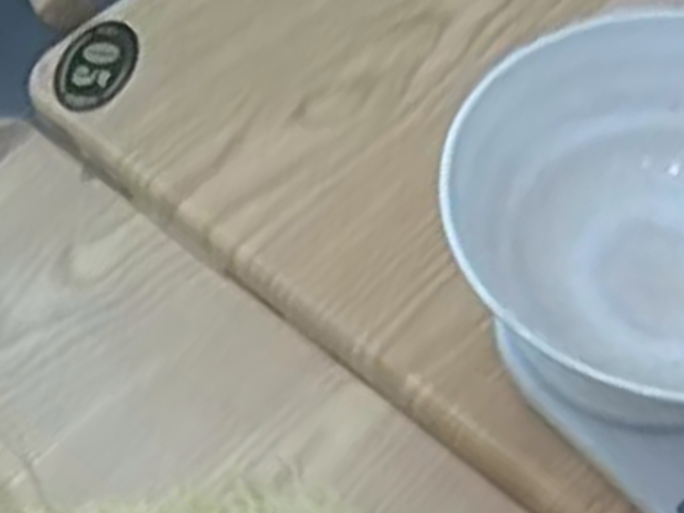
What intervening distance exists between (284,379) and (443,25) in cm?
25.2

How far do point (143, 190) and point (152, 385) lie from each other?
0.13 metres

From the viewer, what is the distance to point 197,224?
77.1cm

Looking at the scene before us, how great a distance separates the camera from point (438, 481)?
0.68 metres

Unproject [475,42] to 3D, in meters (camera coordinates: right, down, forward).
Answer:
(0.084, -0.134, 0.846)

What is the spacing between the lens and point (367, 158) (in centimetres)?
78.0

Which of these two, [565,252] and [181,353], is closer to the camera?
[565,252]

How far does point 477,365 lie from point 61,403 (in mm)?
229

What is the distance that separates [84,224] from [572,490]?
327 millimetres

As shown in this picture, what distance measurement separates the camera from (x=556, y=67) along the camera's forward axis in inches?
26.63

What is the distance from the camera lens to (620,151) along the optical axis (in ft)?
2.19

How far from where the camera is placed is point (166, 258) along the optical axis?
780 millimetres

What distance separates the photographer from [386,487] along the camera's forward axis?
2.231 feet

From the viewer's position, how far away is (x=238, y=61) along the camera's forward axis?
0.85 m

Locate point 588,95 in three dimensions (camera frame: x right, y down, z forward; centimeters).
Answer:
(12.4, -8.1, 68.1)

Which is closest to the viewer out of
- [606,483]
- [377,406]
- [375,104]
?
[606,483]

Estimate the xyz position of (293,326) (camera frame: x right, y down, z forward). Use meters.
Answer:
(-0.027, 0.039, 0.746)

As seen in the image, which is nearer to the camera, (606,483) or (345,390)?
(606,483)

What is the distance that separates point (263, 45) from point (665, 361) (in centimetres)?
35.9

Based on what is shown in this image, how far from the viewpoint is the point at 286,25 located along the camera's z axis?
0.87m

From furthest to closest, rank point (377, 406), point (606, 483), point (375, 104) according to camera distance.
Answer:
point (375, 104)
point (377, 406)
point (606, 483)

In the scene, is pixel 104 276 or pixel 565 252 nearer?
pixel 565 252
